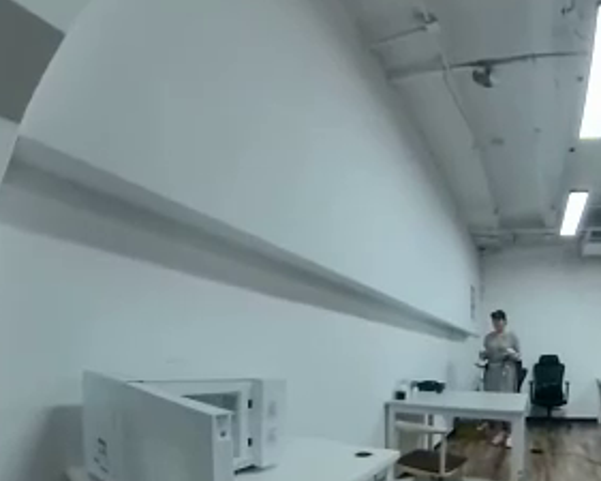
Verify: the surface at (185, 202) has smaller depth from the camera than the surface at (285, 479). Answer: no
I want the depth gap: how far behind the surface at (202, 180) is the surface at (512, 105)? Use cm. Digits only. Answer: 127
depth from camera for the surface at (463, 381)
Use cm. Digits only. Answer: 357
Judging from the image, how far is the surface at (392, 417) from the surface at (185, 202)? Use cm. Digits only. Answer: 186
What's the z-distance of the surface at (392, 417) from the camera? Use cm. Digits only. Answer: 196
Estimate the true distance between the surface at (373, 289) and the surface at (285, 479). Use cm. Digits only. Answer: 127
